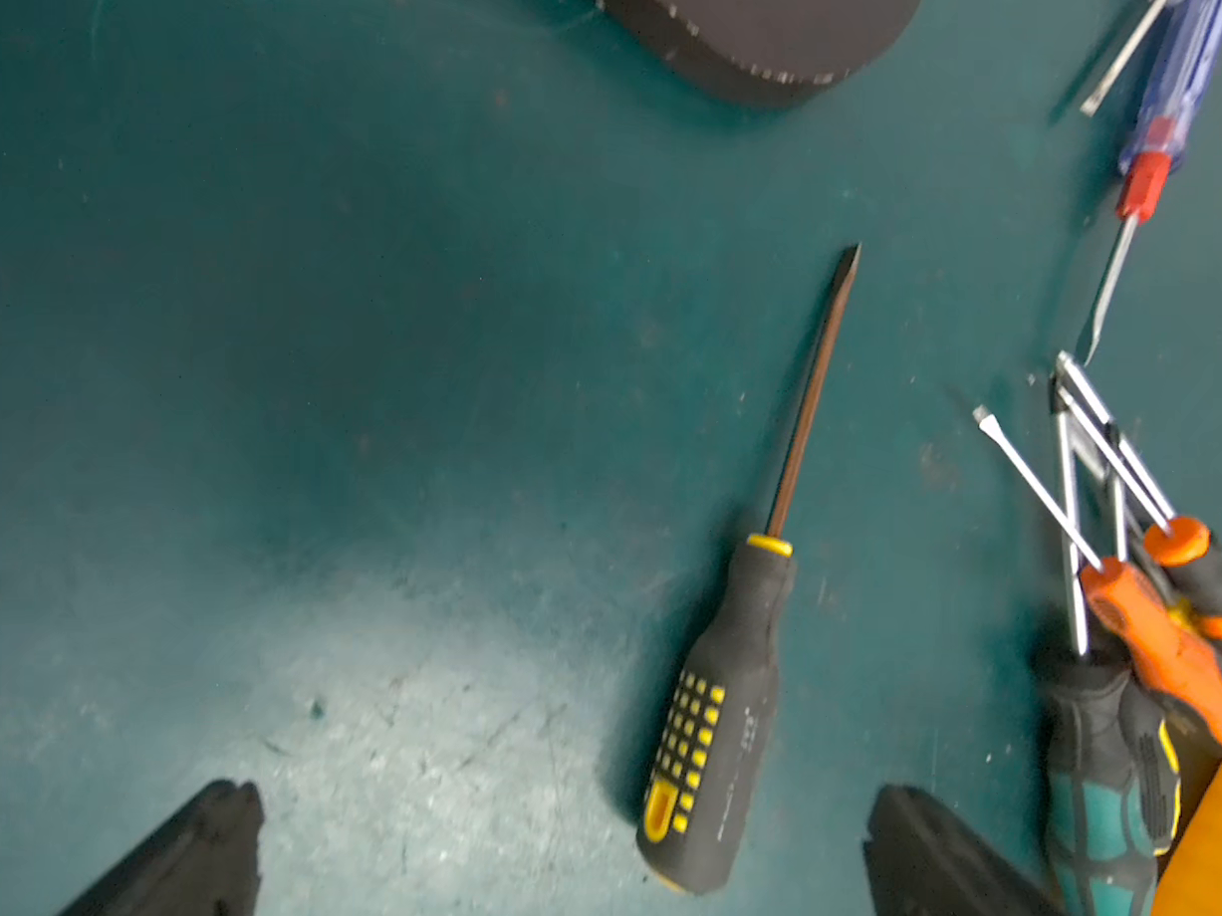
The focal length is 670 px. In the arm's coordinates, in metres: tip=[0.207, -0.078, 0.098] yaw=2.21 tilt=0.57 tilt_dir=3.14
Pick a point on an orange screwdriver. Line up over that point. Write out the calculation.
Orange screwdriver: pixel (1183, 671)
Going straight down, the gripper lands at: (446, 643)
Gap right in the image ≈ 0.258 m
Gap up in the image ≈ -0.028 m
Image right, in the arm's axes = (cos(yaw), sin(yaw)) = (cos(2.21), sin(2.21)) = (-0.597, 0.803)
Image up, in the arm's axes = (-sin(yaw), cos(yaw)) = (-0.803, -0.597)
Move = gap right × image right + gap up × image up = 0.258 × (-0.597, 0.803) + (-0.028) × (-0.803, -0.597) = (-0.132, 0.224) m
New position = tip + move = (0.207, -0.078) + (-0.132, 0.224) = (0.075, 0.146) m
Length of the move = √((-0.132)² + 0.224²) = 0.260 m
Lined up to begin with (within 0.02 m)? 0.260 ≥ 0.02, so no
